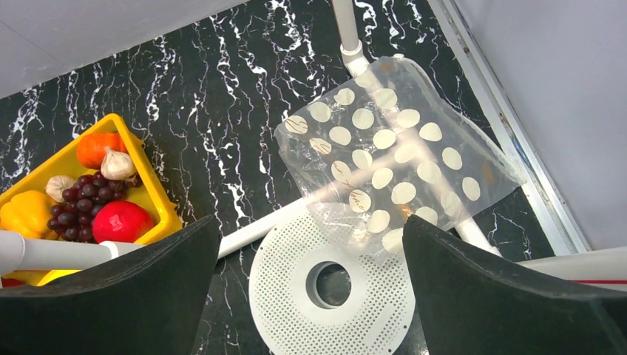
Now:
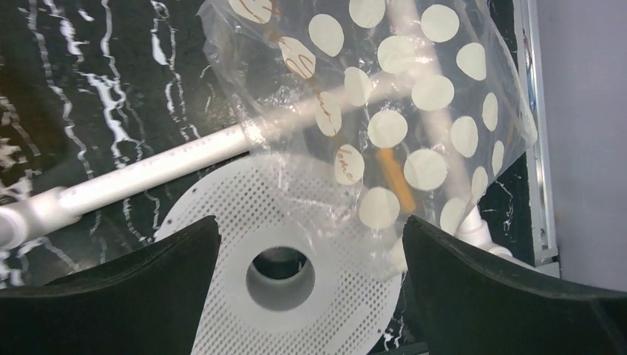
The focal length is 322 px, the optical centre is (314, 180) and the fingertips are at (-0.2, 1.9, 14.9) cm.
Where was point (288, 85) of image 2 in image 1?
[315, 159]
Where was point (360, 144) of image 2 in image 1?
[367, 189]
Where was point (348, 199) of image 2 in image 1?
[361, 220]
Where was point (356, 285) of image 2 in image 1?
[381, 288]
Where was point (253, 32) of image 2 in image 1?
[297, 137]
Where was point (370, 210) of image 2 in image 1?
[374, 223]
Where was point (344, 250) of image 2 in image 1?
[369, 261]
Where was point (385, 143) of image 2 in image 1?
[381, 185]
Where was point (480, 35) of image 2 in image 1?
[434, 118]
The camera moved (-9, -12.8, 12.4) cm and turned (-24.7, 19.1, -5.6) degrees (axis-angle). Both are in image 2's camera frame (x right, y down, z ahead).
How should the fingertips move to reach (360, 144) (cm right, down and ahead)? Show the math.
Same point in image 1: (367, 189)
Lens distortion: small
Without the rotation = (367, 189) rotated by (24.7, -19.1, 5.6) degrees = (263, 42)
Parallax in y = 42 - 144 = -102 px
Pixels from centre = 42 - 180 = -138 px
Depth = (focal length * move down - pixels from centre * move ahead) / parallax = (322 * (-12.8) - (-138) * 12.4) / (-102) = (-4121.6 - (-1711.2)) / (-102) = -2410.4 / (-102) = 23.6 cm
Right of the camera = (x - centre x) * depth / focal length = (360 - 314) * 23.6 / 322 = 3.4 cm
Down from the camera = (y - centre y) * depth / focal length = (144 - 180) * 23.6 / 322 = -2.6 cm
From the fingertips = (right, down, depth) - fingertips = (3.4, -2.6, 23.6) - (-0.2, 1.9, 14.9) = (3.6, -4.5, 8.7) cm
Between the fingers? no
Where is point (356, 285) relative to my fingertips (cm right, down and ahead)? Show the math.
Same point in image 1: (381, 288)
Lens distortion: small
Without the rotation = (381, 288) rotated by (24.7, -19.1, 5.6) degrees = (267, 144)
Parallax in y = 144 - 285 = -141 px
Pixels from centre = 144 - 180 = -36 px
Depth = (focal length * move down - pixels from centre * move ahead) / parallax = (322 * (-12.8) - (-36) * 12.4) / (-141) = (-4121.6 - (-446.4)) / (-141) = -3675.2 / (-141) = 26.1 cm
Right of the camera = (x - centre x) * depth / focal length = (356 - 314) * 26.1 / 322 = 3.4 cm
Down from the camera = (y - centre y) * depth / focal length = (285 - 180) * 26.1 / 322 = 8.5 cm
From the fingertips = (right, down, depth) - fingertips = (3.4, 8.5, 26.1) - (-0.2, 1.9, 14.9) = (3.6, 6.6, 11.2) cm
Between the fingers? no
